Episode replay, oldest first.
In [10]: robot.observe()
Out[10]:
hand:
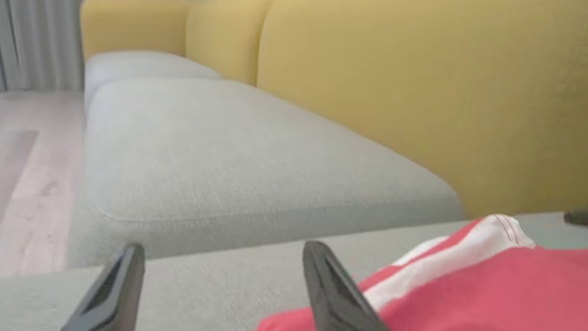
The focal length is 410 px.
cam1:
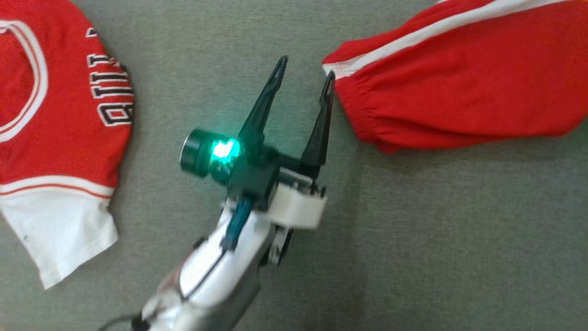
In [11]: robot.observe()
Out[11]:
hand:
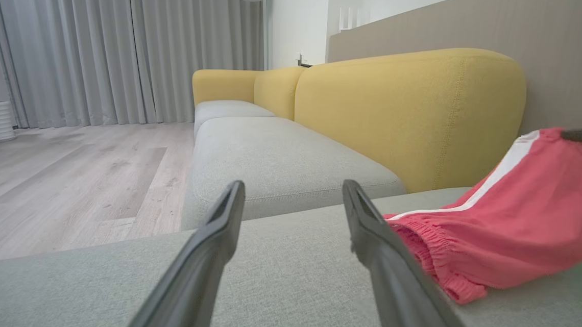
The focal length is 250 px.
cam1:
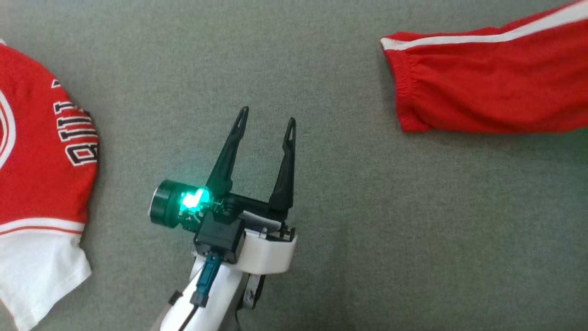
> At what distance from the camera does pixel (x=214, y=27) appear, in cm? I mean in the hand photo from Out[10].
That's 201.0 cm.
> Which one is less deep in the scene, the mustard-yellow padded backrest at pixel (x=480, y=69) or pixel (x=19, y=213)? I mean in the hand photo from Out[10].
The mustard-yellow padded backrest at pixel (x=480, y=69), I think.
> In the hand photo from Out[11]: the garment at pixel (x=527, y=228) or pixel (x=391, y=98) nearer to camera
It's the garment at pixel (x=527, y=228).
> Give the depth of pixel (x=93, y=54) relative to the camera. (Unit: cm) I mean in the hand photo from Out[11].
Looks like 284.1 cm.
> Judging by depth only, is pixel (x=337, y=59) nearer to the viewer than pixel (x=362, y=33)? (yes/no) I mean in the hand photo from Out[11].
no
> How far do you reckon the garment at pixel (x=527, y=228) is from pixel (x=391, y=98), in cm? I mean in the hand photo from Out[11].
Around 60.9 cm, point to point.
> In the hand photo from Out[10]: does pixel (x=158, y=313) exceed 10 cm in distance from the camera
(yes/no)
yes
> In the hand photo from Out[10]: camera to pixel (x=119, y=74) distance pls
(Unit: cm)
Depth: 153.0 cm.
